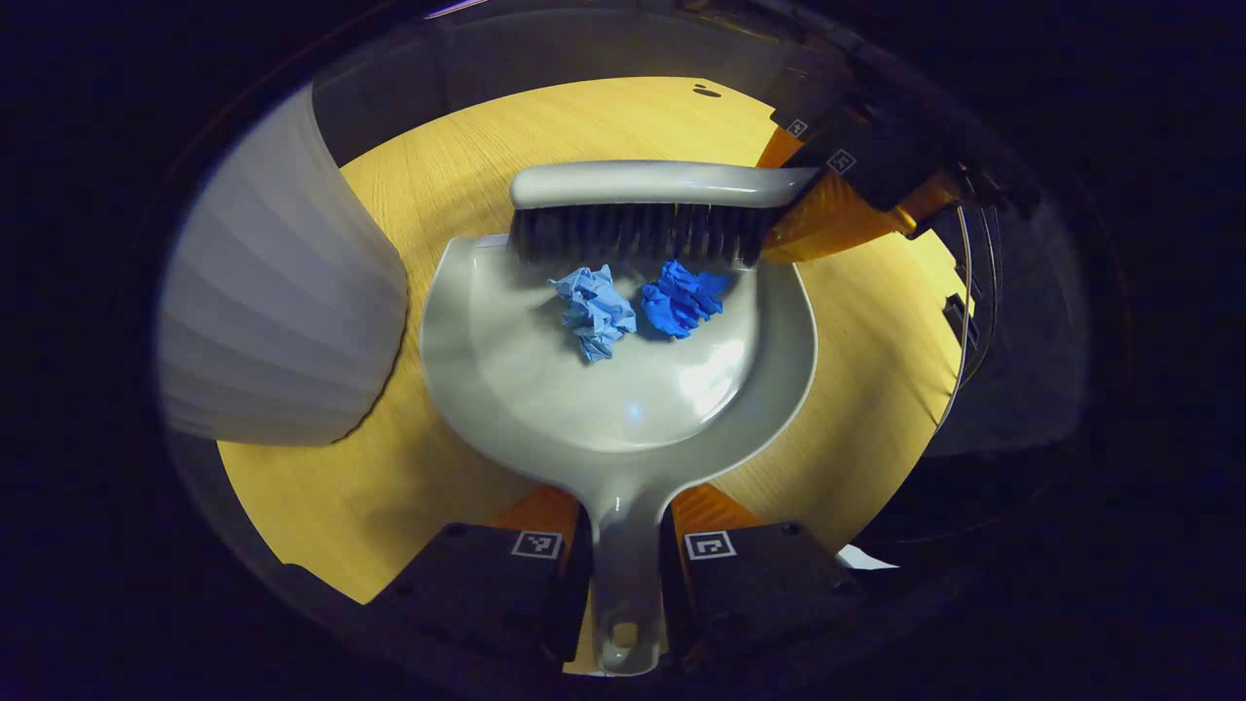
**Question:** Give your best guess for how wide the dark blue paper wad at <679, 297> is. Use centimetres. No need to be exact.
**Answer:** 4 cm

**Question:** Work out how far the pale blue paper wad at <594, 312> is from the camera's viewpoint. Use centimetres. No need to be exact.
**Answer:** 13 cm

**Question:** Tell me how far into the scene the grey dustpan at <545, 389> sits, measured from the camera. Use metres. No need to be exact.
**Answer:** 0.15 m

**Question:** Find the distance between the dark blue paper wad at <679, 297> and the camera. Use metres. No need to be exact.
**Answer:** 0.14 m

